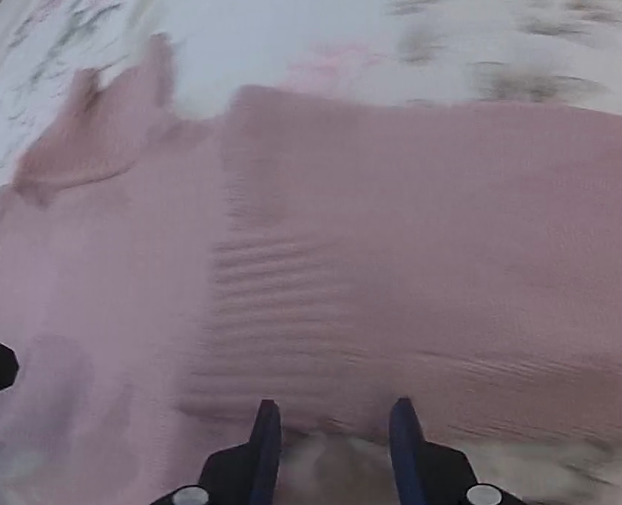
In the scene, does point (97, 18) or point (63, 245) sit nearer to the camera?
point (63, 245)

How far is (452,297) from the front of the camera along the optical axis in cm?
17.4

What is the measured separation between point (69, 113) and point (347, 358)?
369 millimetres

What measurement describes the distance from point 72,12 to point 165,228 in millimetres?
581

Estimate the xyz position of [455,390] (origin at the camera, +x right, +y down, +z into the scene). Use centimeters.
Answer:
(5.3, 5.0, 15.7)

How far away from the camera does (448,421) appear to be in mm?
153

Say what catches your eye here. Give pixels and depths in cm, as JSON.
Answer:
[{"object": "pink sweater", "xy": [479, 248], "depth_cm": 17.8}]

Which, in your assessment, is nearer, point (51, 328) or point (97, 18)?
point (51, 328)

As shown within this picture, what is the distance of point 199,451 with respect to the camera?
189 mm

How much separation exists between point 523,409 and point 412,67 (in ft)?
0.632

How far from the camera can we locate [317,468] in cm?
16.5

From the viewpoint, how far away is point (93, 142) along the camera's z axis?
1.218 feet

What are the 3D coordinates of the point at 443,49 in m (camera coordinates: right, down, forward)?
(0.075, -0.120, 0.239)

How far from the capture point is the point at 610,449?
4.83 inches

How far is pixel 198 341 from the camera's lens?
221mm

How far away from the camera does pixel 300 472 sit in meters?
0.167

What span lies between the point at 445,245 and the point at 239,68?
0.221 meters

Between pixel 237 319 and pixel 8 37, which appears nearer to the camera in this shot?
pixel 237 319
